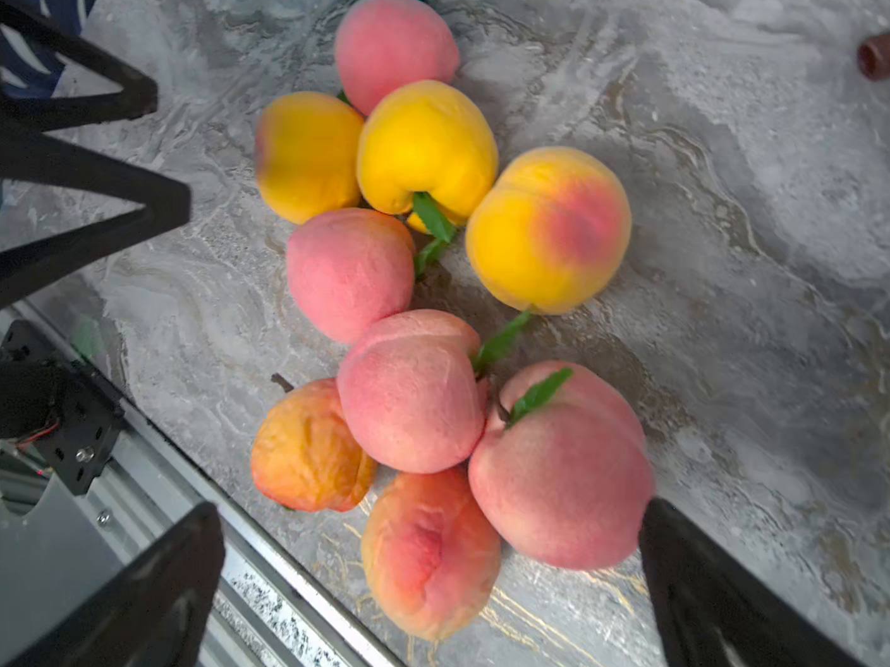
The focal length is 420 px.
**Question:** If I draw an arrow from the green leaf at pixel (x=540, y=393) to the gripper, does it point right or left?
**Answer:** left

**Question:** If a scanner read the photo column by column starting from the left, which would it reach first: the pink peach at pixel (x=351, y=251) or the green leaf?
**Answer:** the pink peach

